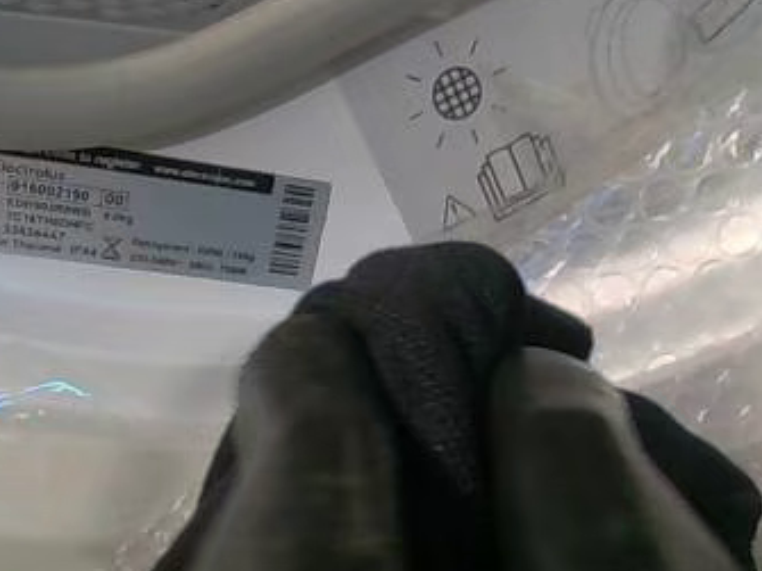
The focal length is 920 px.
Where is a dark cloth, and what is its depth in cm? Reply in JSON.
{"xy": [437, 312], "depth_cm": 8.8}
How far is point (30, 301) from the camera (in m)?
0.163
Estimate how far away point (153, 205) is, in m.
0.165
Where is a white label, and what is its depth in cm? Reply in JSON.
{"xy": [110, 208], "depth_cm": 16.4}
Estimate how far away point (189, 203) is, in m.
0.166
